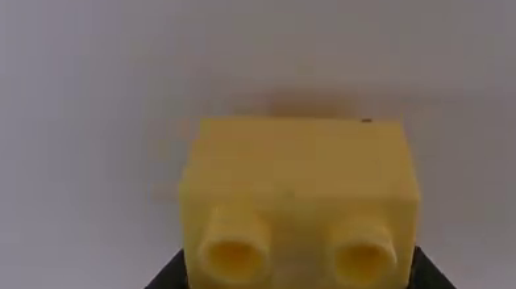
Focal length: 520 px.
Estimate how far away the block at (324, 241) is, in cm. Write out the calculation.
True size ≈ 3.2 cm
Edges: (183, 238), (413, 244)
Size in the image = √((413 - 183)² + (244 - 238)²) = 230 px
Depth = focal length × true size / size in the image = 520 × 3.2 / 230 = 7.2 cm
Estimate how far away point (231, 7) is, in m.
0.083
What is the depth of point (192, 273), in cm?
7.4
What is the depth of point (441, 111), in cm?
9.1
